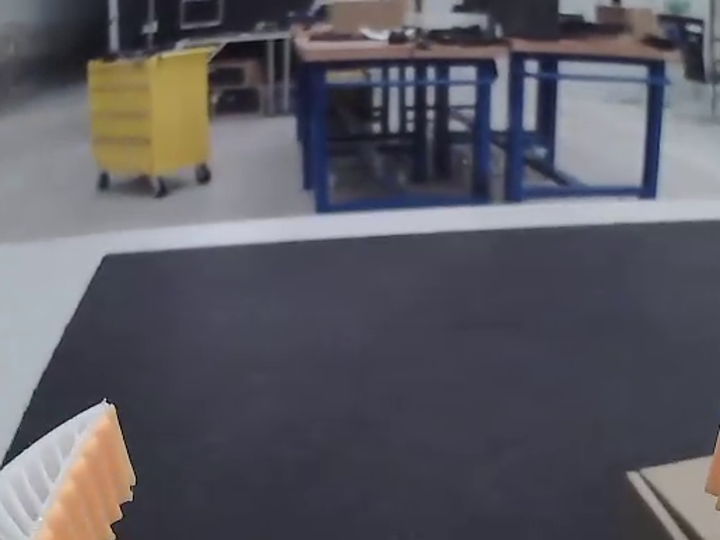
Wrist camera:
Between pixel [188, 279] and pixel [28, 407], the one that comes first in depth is pixel [28, 407].
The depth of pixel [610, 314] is 72.9 centimeters.
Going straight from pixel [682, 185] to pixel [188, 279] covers 425.8 centimeters.
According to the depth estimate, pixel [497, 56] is 299.3 centimeters from the camera.
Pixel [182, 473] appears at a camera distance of 49.4 centimeters.
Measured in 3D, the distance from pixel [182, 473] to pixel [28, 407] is 18.3 centimeters.
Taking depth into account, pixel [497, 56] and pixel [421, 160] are 153.1 centimeters apart.
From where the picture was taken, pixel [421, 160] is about 449.6 centimeters away.
